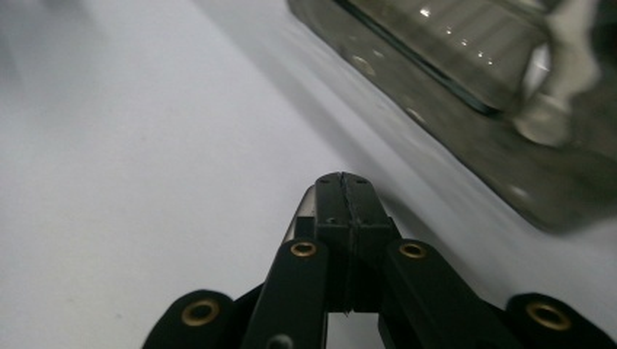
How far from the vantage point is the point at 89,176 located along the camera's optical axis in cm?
14.0

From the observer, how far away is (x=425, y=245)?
0.229 ft

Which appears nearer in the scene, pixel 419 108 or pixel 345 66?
pixel 419 108

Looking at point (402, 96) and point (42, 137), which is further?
point (42, 137)

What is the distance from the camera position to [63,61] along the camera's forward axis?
172mm

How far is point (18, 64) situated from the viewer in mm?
178

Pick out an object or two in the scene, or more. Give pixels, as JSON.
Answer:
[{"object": "fork", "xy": [304, 213]}, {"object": "bin", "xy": [466, 80]}, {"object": "white spoon", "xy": [553, 93]}]

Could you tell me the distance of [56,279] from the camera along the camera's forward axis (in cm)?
12.4

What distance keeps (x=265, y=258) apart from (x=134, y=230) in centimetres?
5.6

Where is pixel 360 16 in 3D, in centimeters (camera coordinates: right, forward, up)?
(1.7, 10.3, 5.2)

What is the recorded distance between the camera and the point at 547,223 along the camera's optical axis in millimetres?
94

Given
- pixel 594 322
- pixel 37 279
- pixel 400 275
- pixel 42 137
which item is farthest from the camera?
pixel 42 137

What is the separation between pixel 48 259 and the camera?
0.128 metres

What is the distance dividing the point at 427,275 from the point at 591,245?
7.2 cm

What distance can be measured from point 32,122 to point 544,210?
222mm

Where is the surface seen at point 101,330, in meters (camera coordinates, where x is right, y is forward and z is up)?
(-0.075, 0.113, -0.056)

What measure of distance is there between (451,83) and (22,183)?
0.184 m

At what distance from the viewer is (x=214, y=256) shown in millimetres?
116
